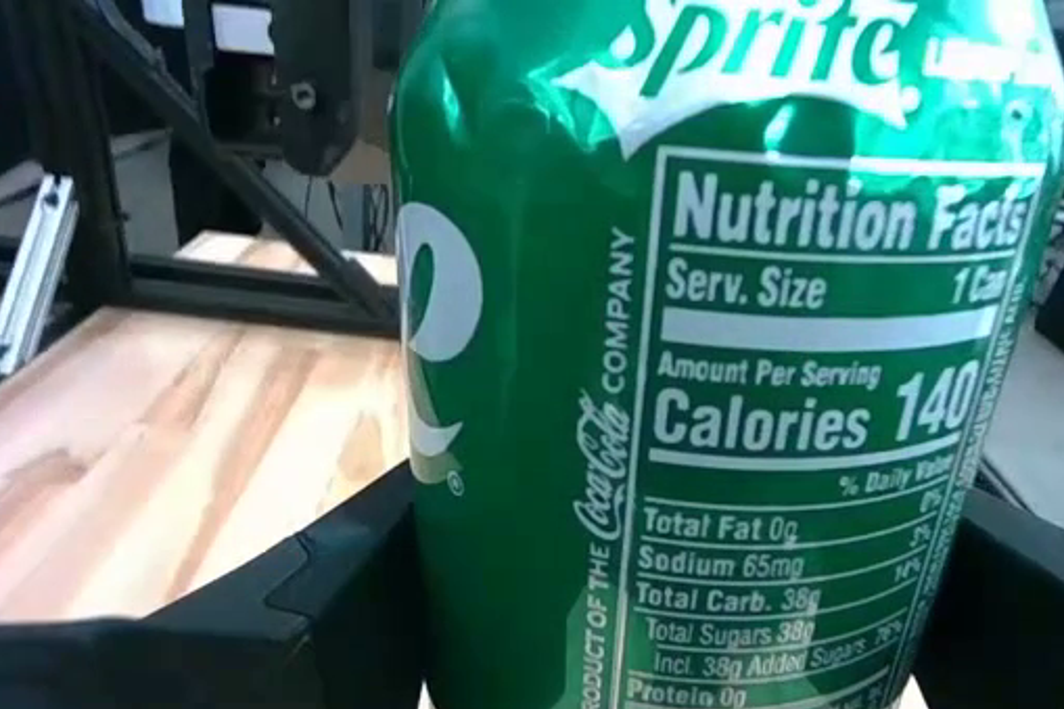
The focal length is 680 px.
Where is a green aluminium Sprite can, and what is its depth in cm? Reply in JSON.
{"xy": [730, 187], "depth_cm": 5.1}
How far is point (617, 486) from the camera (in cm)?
6.0
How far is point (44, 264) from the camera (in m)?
0.493
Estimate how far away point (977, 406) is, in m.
0.064
